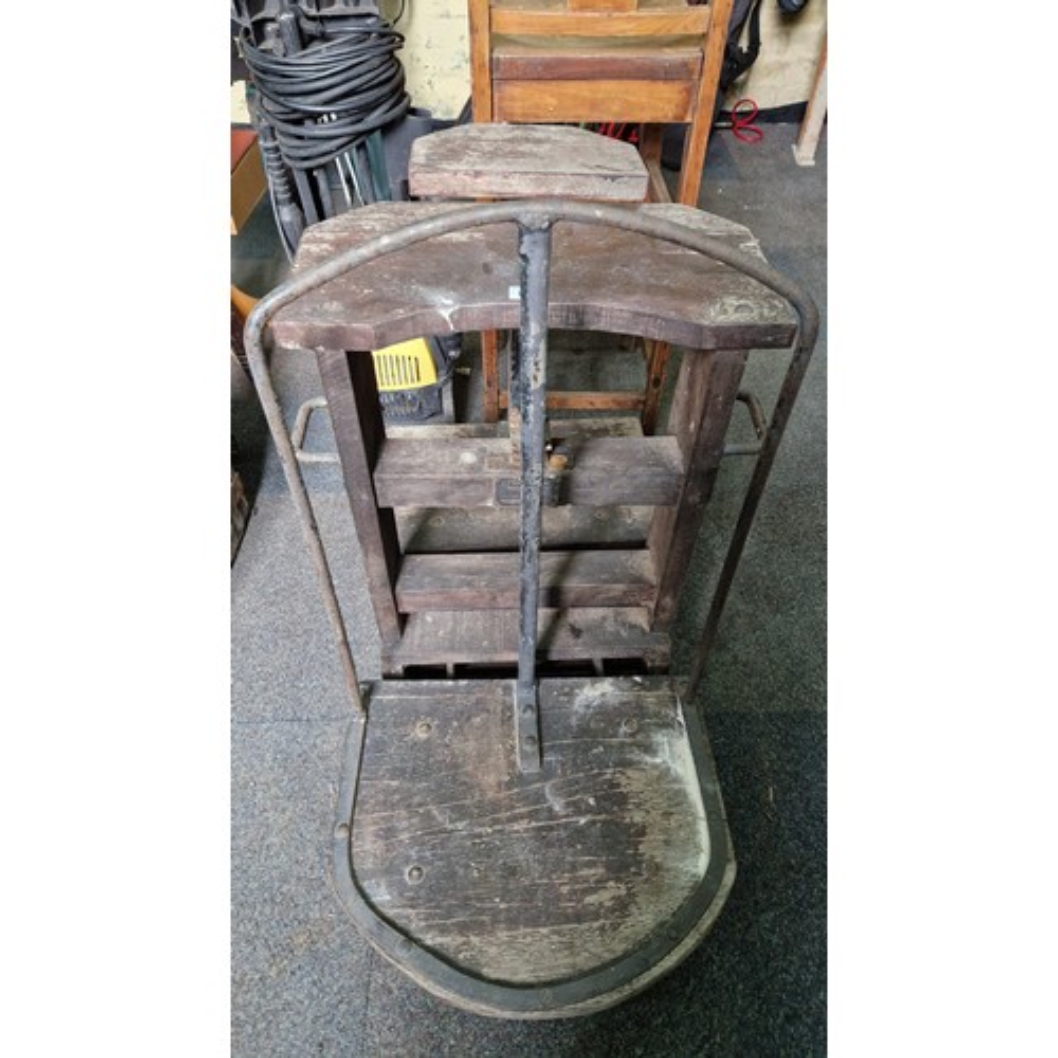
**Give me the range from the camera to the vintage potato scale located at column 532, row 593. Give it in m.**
1.22 m

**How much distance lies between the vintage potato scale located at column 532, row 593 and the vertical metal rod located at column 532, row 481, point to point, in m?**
0.18 m

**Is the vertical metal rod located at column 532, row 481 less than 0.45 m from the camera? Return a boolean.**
false

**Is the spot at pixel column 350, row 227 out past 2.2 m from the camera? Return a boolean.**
false

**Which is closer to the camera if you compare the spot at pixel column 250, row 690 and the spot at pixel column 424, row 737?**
the spot at pixel column 424, row 737

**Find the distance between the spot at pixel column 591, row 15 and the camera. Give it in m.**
1.53 m

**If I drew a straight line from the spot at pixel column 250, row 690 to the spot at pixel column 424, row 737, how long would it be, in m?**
0.39 m

